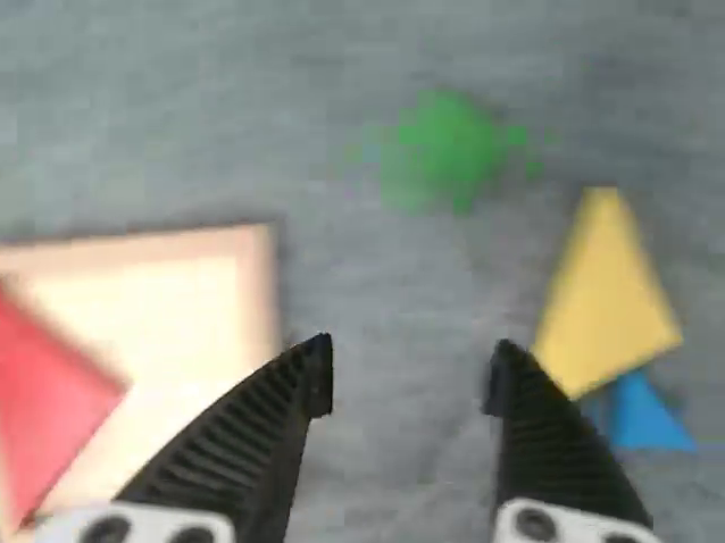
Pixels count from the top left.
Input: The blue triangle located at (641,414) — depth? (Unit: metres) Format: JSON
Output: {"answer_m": 0.211}
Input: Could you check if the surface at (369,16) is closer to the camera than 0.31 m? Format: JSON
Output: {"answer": true}
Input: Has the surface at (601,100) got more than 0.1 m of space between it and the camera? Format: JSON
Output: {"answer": true}
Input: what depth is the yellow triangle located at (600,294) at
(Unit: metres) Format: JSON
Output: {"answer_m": 0.207}
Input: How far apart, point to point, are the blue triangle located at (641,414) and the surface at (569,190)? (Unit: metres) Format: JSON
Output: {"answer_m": 0.095}
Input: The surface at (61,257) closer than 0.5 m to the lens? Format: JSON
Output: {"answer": true}
